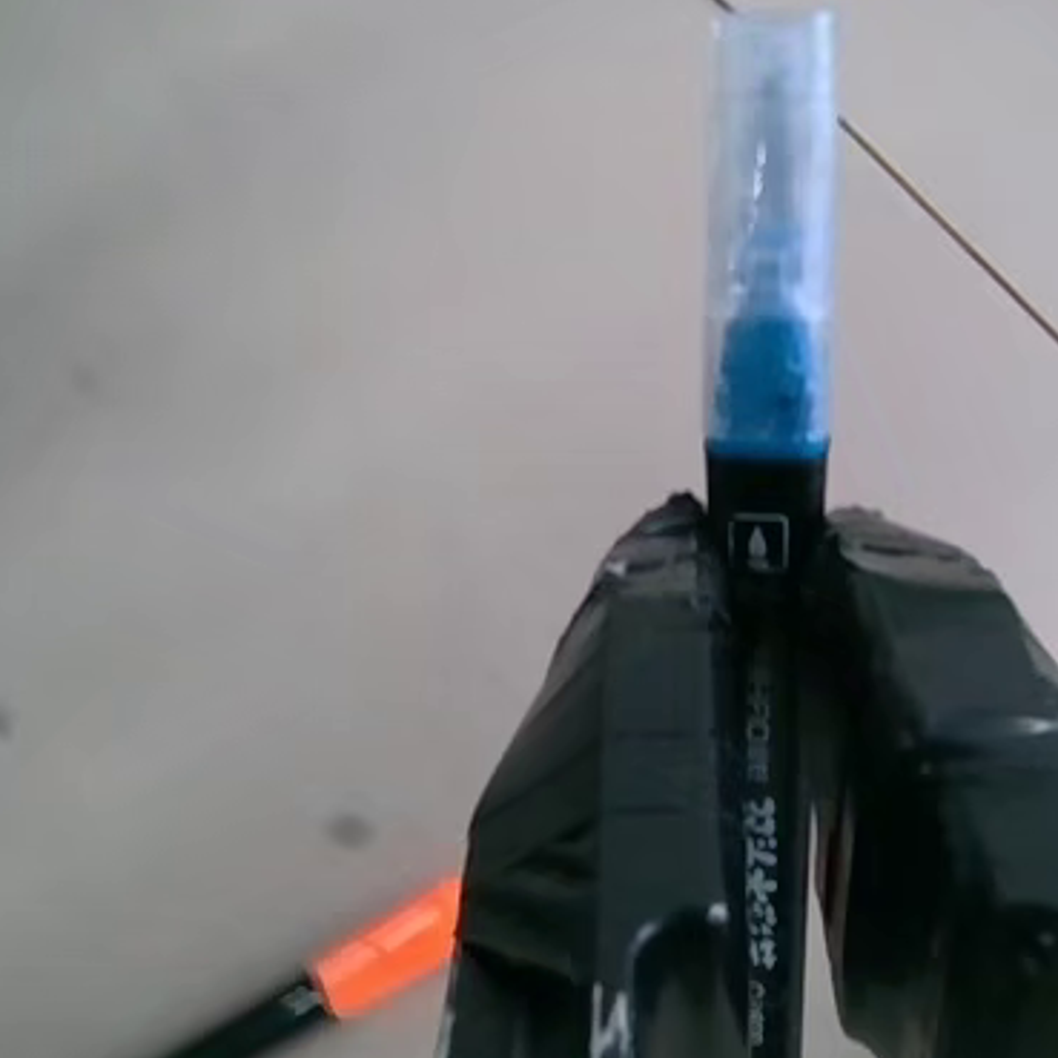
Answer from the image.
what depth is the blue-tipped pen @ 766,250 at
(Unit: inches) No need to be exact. The camera is 4 inches from the blue-tipped pen @ 766,250.
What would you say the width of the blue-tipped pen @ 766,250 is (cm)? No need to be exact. Best guess: 1 centimetre.
